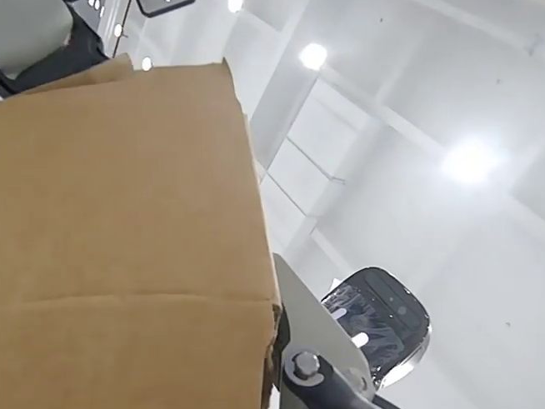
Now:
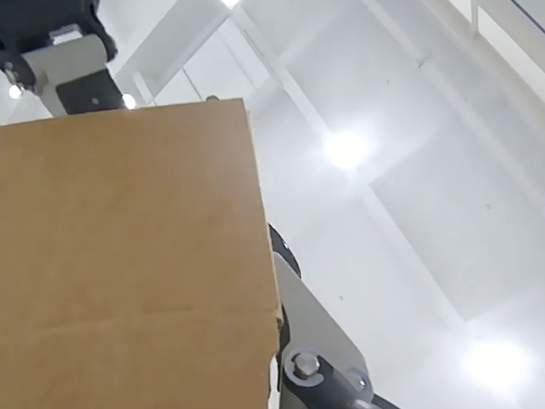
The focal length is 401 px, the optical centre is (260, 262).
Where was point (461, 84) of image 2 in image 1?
out of view
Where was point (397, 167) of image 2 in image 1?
[538, 166]
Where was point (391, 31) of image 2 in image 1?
[486, 31]
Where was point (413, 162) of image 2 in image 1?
out of view
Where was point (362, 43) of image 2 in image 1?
[459, 54]
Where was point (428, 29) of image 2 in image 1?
[529, 14]
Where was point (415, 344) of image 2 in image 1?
out of view
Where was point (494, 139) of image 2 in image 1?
out of view
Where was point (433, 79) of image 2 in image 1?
out of view
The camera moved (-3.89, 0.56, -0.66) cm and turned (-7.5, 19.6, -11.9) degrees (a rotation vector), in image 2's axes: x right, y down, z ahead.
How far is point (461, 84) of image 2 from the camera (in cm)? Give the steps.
In image 1: out of view, so can't triangulate
Depth by eye ≈ 586.6 cm
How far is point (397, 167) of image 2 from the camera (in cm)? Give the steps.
In image 1: (538, 166)
Lens distortion: too large to triangulate
Depth by eye ≈ 642.1 cm
